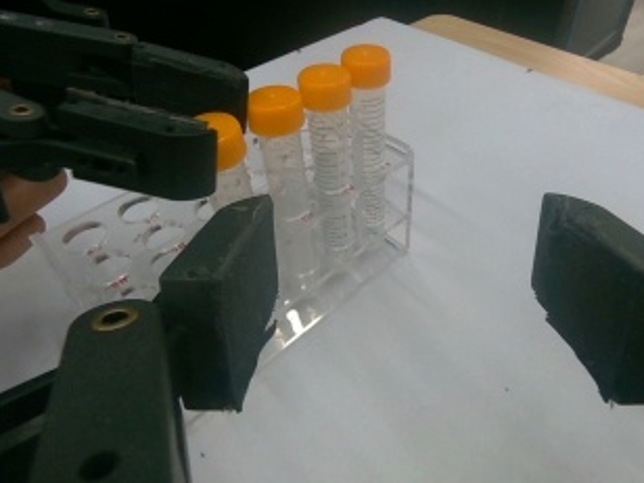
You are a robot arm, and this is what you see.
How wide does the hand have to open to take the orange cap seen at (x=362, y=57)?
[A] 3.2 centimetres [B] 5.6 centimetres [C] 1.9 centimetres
[C]
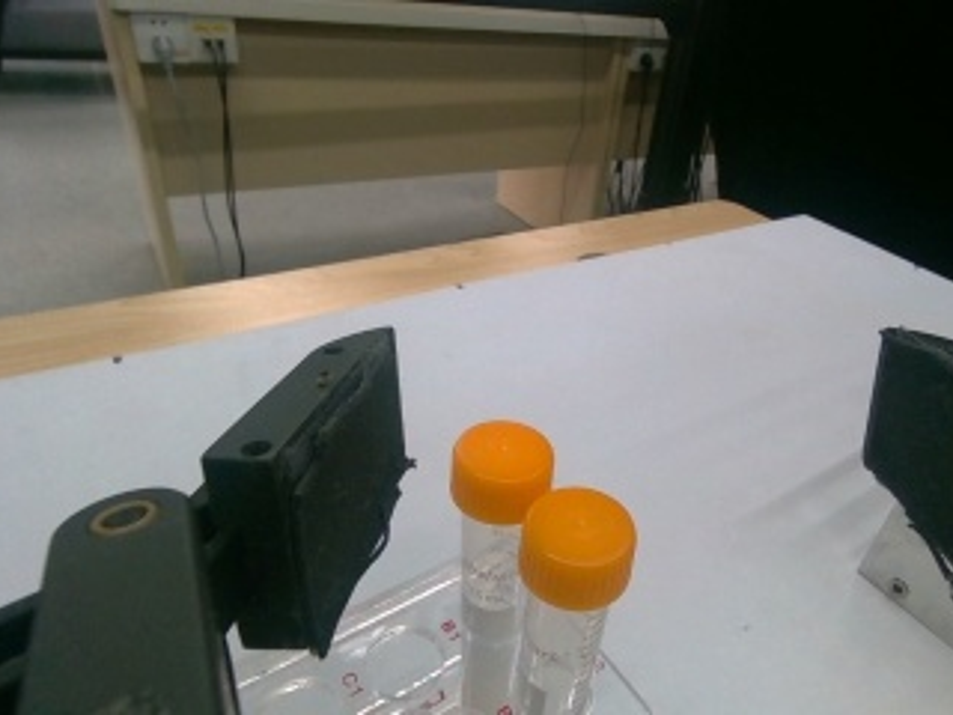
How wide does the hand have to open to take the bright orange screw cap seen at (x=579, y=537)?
1.9 centimetres.
